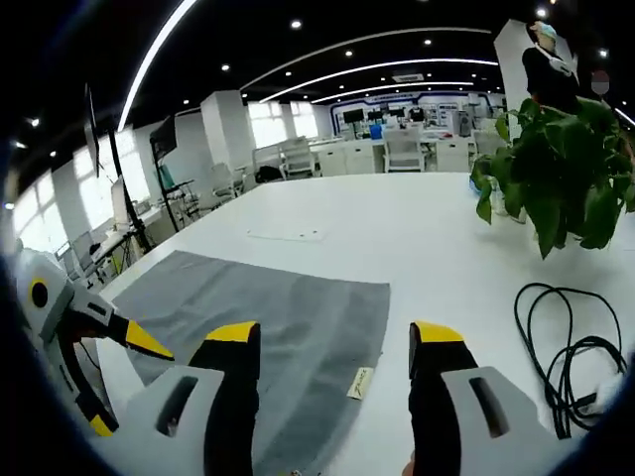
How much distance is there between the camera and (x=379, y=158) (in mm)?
2643

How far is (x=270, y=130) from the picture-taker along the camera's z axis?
5.678 m

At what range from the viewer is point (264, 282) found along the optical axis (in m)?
0.375

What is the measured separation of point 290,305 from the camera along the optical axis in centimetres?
30.8

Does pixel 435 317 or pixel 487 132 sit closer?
pixel 435 317

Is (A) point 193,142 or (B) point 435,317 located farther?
(A) point 193,142

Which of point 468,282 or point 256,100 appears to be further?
point 256,100

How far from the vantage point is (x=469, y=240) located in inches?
14.03

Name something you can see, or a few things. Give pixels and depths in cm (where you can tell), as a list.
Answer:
- label (359, 382): 18.1 cm
- towel (268, 307): 31.1 cm
- table (397, 218): 50.7 cm
- black cable (566, 337)
- potted green plant (561, 164)

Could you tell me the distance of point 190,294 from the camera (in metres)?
0.368

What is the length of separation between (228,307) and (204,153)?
5.530m

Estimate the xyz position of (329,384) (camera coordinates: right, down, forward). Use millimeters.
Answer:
(3, 168, 184)

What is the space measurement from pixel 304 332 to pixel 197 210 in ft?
10.294

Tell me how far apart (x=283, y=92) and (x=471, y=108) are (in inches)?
222.23

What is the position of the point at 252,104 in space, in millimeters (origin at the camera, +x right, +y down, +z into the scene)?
(-2195, -3704, 5069)

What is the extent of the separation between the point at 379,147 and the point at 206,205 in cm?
270.3

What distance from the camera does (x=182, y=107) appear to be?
3.472 meters

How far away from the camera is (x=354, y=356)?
212 mm
